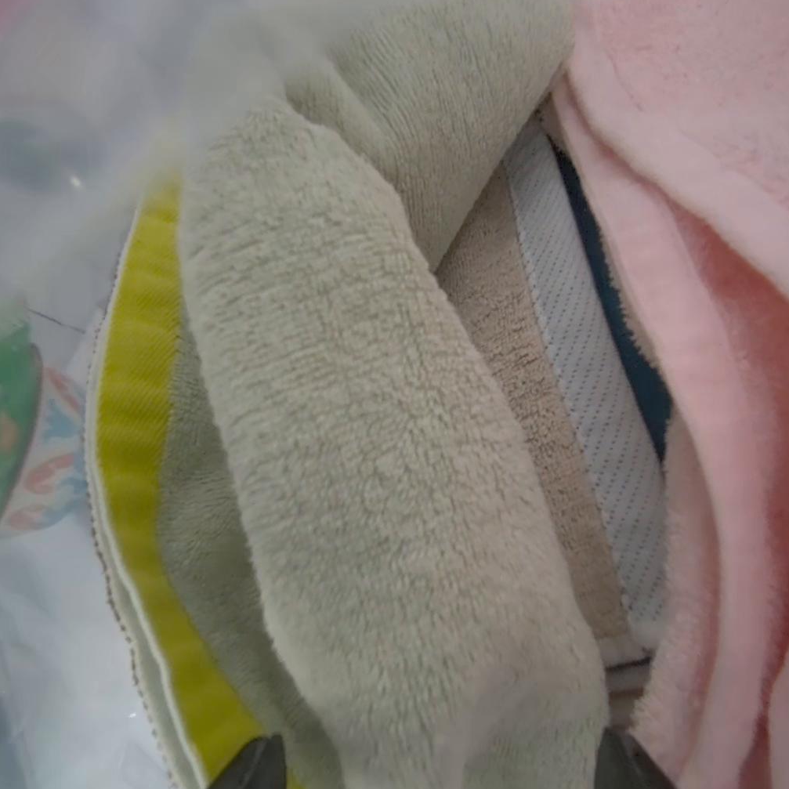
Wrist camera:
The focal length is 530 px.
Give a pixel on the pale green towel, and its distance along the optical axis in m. (377, 480), 0.100 meters
